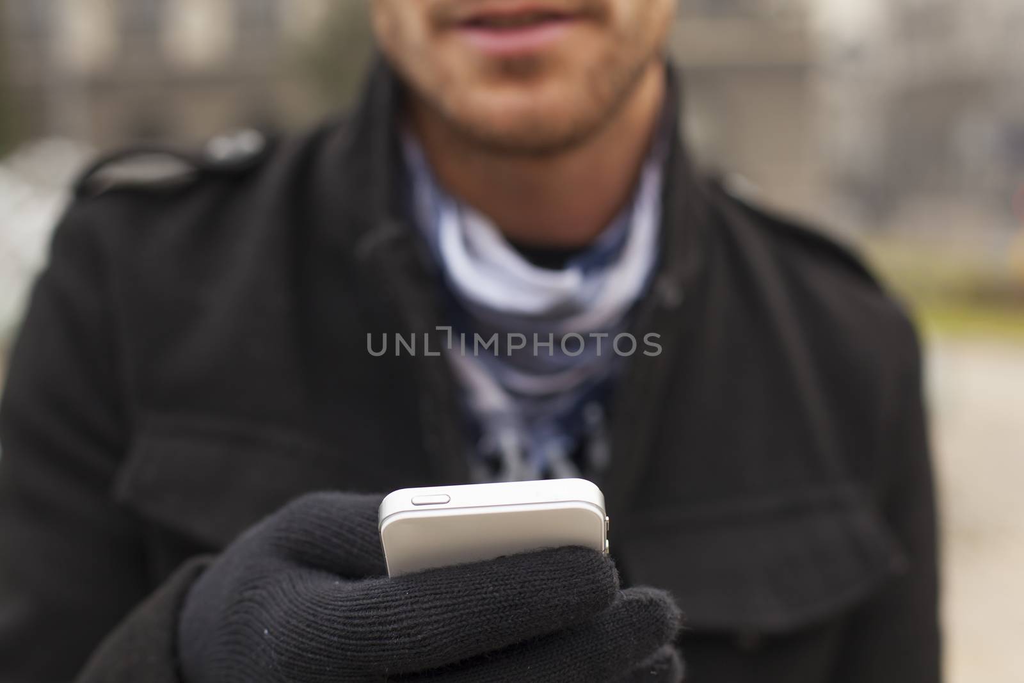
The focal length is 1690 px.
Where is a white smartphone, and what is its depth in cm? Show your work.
Location: (489, 522)
Endpoints: (380, 532), (603, 510)
Apparent span = sqrt((603 - 380)**2 + (532 - 510)**2) = 224 px
Real span ~ 5.8 cm
Distance = focal length * real span / apparent span = 1690 * 5.8 / 224 = 43.8 cm
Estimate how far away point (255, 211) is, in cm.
61.1
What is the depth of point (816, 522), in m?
0.610
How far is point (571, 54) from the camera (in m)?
0.570
